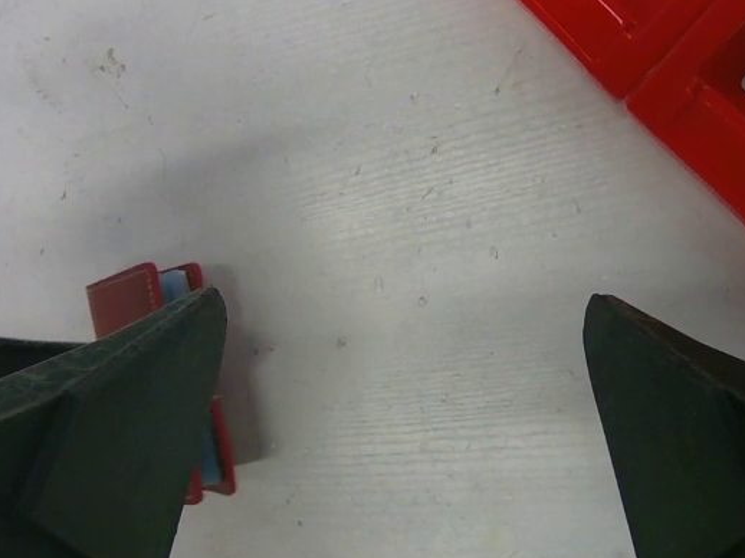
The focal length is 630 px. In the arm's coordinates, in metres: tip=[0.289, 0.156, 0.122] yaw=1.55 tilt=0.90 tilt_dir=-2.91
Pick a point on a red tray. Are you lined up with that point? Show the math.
Red tray: pixel (668, 33)
Going straight down, the gripper lands at: (491, 267)
Error right in the image: about 0.064 m
Error up in the image: about 0.077 m
Image right, in the arm's axes = (cos(yaw), sin(yaw)) = (cos(1.55), sin(1.55)) = (0.021, 1.000)
Image up, in the arm's axes = (-sin(yaw), cos(yaw)) = (-1.000, 0.021)
Move = error right * image right + error up * image up = 0.064 * (0.021, 1.000) + 0.077 * (-1.000, 0.021) = (-0.076, 0.066) m
Goal = tip + move = (0.289, 0.156) + (-0.076, 0.066) = (0.213, 0.222) m
Distance to move = sqrt((-0.076)^2 + 0.066^2) = 0.101 m
Lined up (within 0.02 m)? 0.101 >= 0.02, so no
